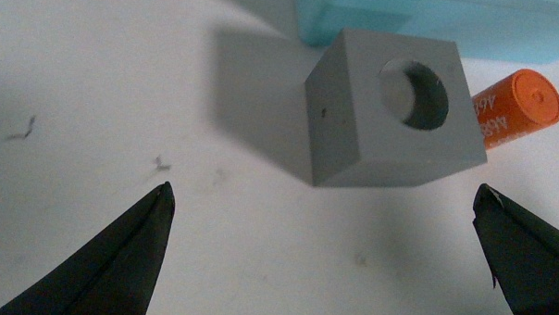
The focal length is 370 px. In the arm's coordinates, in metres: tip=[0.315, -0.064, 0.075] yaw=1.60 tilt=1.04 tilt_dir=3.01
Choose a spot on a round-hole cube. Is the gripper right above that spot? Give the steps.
Round-hole cube: pixel (391, 108)
Going straight down, the gripper lands at: (222, 256)
Offset right in the picture ≈ 0.084 m
Offset up in the picture ≈ 0.082 m
Picture right, in the arm's axes = (cos(yaw), sin(yaw)) = (cos(1.60), sin(1.60)) = (-0.029, 1.000)
Picture up, in the arm's axes = (-sin(yaw), cos(yaw)) = (-1.000, -0.029)
Move = offset right × picture right + offset up × picture up = 0.084 × (-0.029, 1.000) + 0.082 × (-1.000, -0.029) = (-0.084, 0.082) m
Target = tip + move = (0.315, -0.064) + (-0.084, 0.082) = (0.231, 0.018) m
Length of the move = √((-0.084)² + 0.082²) = 0.117 m
Lined up (within 0.02 m)? 0.117 ≥ 0.02, so no
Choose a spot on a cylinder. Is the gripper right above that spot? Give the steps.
Cylinder: pixel (515, 107)
Going straight down, the gripper lands at: (222, 256)
Offset right in the picture ≈ 0.190 m
Offset up in the picture ≈ 0.100 m
Picture right, in the arm's axes = (cos(yaw), sin(yaw)) = (cos(1.60), sin(1.60)) = (-0.029, 1.000)
Picture up, in the arm's axes = (-sin(yaw), cos(yaw)) = (-1.000, -0.029)
Move = offset right × picture right + offset up × picture up = 0.190 × (-0.029, 1.000) + 0.100 × (-1.000, -0.029) = (-0.106, 0.187) m
Target = tip + move = (0.315, -0.064) + (-0.106, 0.187) = (0.209, 0.123) m
Length of the move = √((-0.106)² + 0.187²) = 0.215 m
Lined up (within 0.02 m)? 0.215 ≥ 0.02, so no
